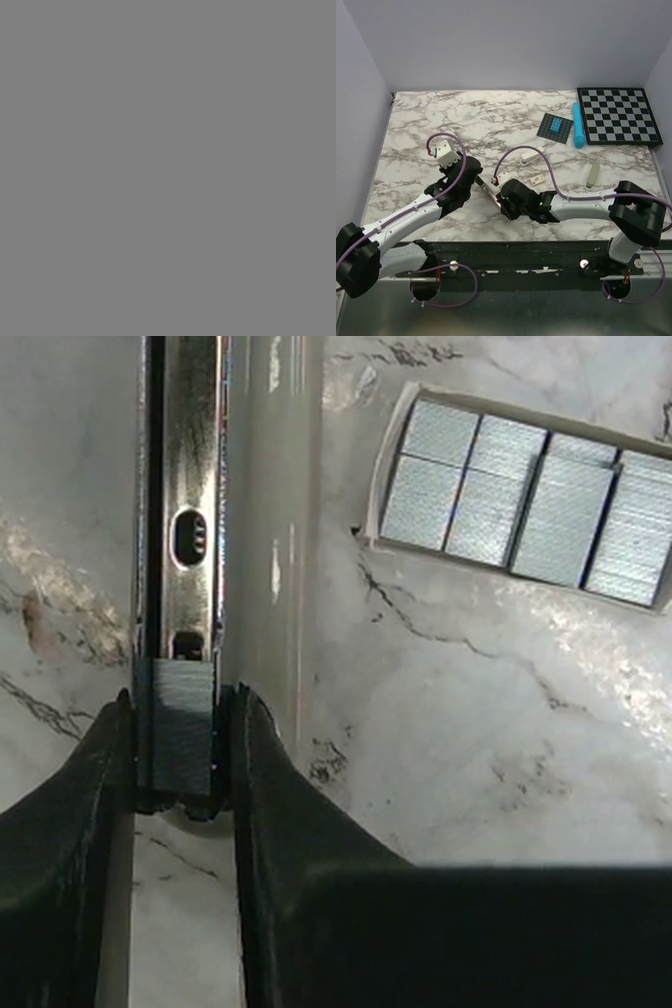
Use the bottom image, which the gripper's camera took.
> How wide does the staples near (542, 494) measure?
0.5 inches
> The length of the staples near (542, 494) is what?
0.9 inches
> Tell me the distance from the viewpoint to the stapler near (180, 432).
5.3 inches
